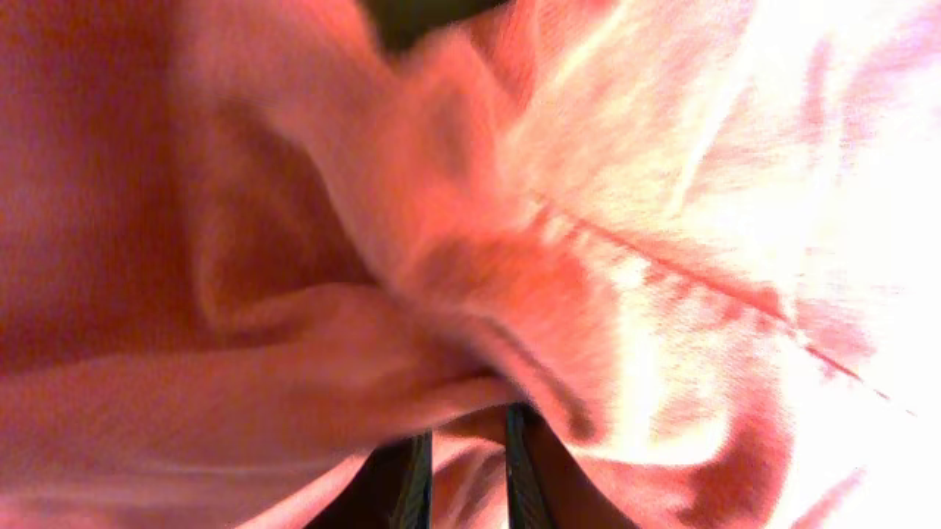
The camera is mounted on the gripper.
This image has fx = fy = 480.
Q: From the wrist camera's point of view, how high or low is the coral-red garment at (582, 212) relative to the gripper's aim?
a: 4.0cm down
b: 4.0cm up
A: b
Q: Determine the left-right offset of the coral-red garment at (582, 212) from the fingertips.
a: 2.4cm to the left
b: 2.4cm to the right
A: b
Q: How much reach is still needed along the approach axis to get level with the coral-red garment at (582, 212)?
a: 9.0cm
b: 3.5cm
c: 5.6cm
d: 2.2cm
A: d
